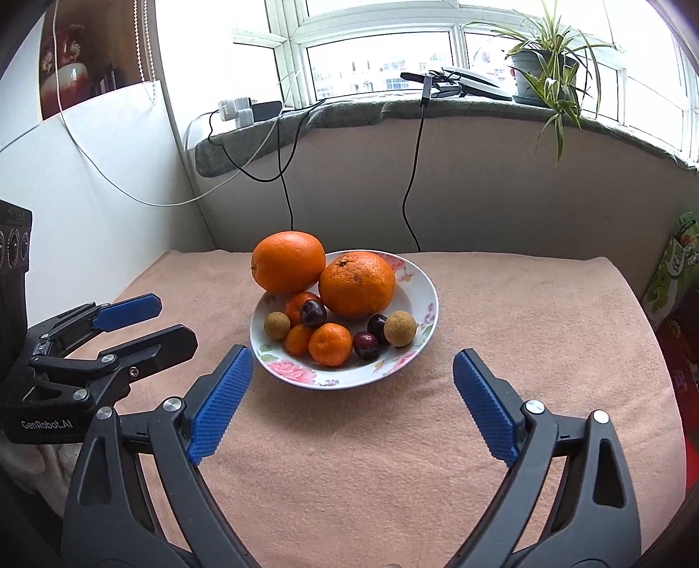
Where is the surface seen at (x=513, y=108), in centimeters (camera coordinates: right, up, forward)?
(25.5, 26.2, 30.3)

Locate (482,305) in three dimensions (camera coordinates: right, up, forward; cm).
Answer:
(13.8, -3.1, 25.8)

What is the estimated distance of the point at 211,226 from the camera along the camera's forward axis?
0.605 meters

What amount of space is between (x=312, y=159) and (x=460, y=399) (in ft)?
1.380

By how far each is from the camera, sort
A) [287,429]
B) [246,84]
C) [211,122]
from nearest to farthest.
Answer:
1. [287,429]
2. [211,122]
3. [246,84]

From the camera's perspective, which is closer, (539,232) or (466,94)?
(539,232)

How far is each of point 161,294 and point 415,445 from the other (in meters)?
0.430

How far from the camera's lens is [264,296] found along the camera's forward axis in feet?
0.912

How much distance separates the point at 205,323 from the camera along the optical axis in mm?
302

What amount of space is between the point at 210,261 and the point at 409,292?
343 mm

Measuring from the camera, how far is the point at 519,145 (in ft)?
1.095

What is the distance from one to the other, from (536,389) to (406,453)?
12.0 centimetres

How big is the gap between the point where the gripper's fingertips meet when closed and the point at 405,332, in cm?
8.2

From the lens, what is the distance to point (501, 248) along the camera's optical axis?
44.7 centimetres

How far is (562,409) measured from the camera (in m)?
0.148

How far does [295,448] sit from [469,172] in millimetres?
436

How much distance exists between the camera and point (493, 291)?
270mm

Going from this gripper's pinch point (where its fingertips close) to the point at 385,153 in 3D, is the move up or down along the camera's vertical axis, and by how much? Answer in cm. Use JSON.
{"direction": "up", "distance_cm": 23.5}

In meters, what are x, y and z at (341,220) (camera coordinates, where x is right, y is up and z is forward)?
(-0.018, 0.102, 0.493)

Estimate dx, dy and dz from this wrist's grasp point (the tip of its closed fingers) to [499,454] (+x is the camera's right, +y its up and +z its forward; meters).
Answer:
(0.044, -0.018, -0.070)

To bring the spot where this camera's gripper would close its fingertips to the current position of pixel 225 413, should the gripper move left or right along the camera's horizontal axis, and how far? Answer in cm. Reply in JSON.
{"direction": "left", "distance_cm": 4.6}

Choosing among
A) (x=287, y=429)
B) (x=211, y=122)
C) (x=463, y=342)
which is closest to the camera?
(x=287, y=429)

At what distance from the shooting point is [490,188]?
390mm

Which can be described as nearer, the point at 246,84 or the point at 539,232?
the point at 539,232

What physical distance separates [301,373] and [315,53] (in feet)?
4.237

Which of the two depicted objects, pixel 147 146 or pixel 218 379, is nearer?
pixel 218 379

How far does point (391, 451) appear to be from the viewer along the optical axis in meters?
0.163
